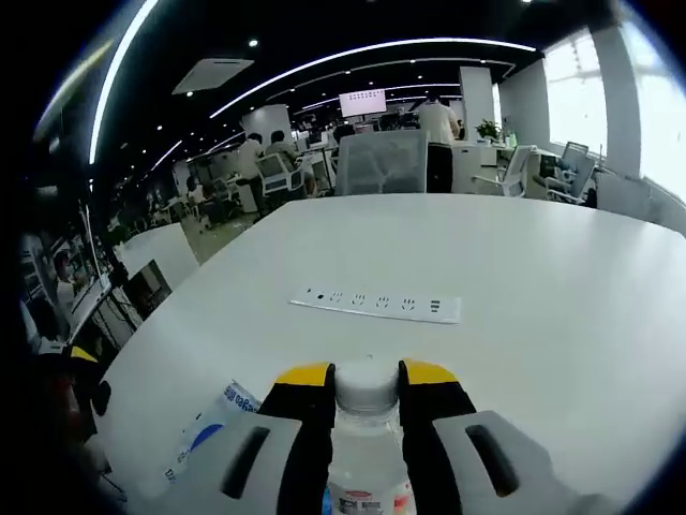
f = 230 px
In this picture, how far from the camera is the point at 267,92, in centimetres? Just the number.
398.0
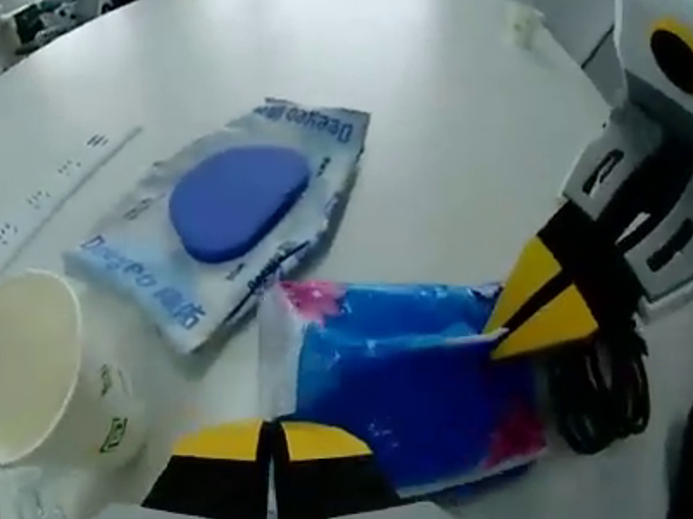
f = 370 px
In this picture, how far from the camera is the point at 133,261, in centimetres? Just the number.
18.9
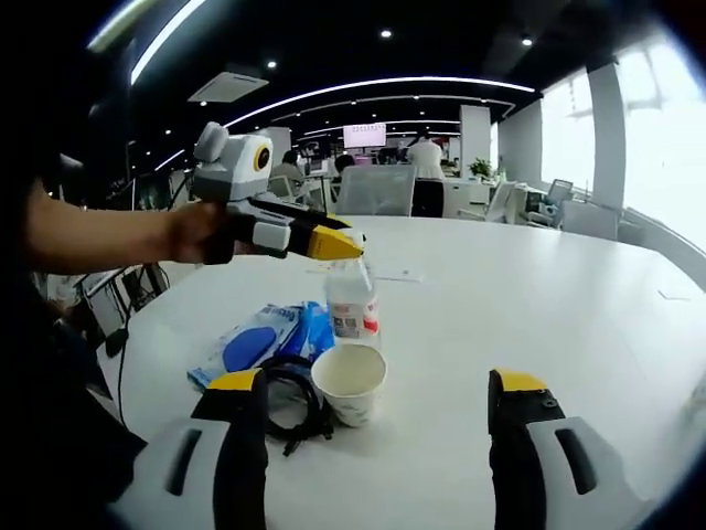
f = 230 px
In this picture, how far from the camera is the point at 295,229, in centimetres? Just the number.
18.6
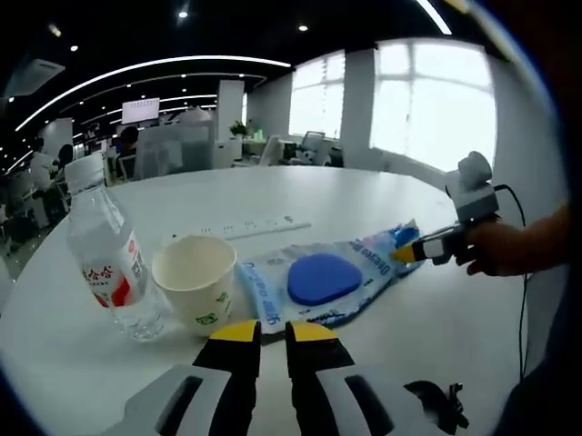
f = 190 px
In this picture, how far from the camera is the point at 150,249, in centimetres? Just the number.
27.8
